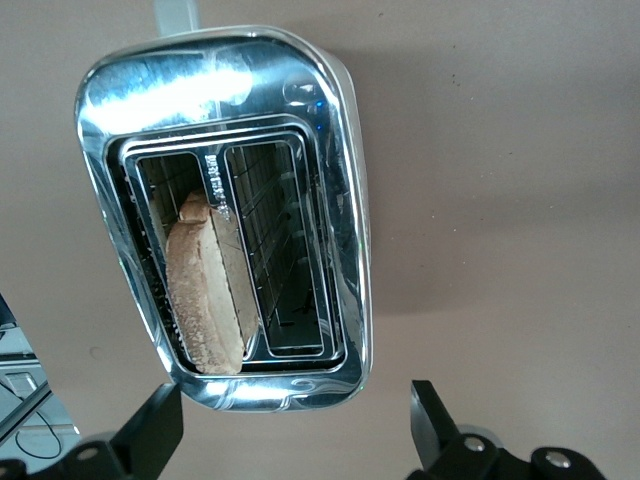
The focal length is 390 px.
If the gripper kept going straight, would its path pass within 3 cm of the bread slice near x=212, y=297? No
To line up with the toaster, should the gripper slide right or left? Left
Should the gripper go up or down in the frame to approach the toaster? Up
